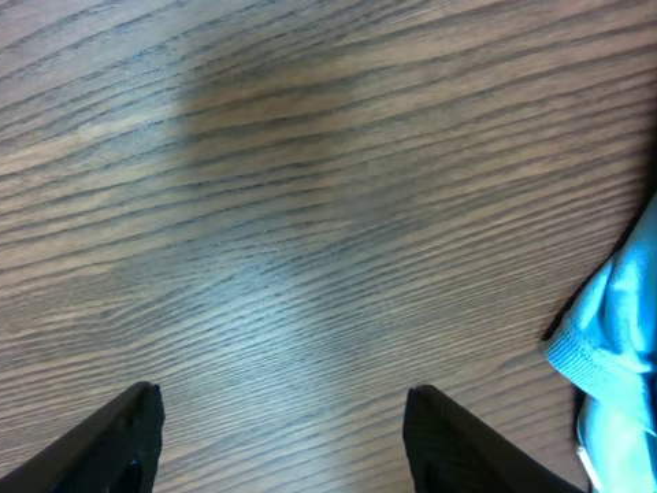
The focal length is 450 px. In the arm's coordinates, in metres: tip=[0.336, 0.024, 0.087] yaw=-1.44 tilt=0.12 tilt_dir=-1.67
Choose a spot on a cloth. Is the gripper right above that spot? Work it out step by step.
Cloth: pixel (637, 341)
Where the gripper would land: (256, 229)
Offset right in the picture ≈ 0.165 m
Offset up in the picture ≈ -0.051 m
Picture right, in the arm's axes = (cos(yaw), sin(yaw)) = (cos(-1.44), sin(-1.44)) = (0.130, -0.991)
Picture up, in the arm's axes = (-sin(yaw), cos(yaw)) = (0.991, 0.130)
Move = offset right * picture right + offset up * picture up = 0.165 * (0.130, -0.991) + (-0.051) * (0.991, 0.130) = (-0.029, -0.170) m
Target = tip + move = (0.336, 0.024) + (-0.029, -0.170) = (0.307, -0.146) m
Distance to move = sqrt((-0.029)^2 + (-0.170)^2) = 0.172 m
Lined up (within 0.02 m)? 0.172 >= 0.02, so no
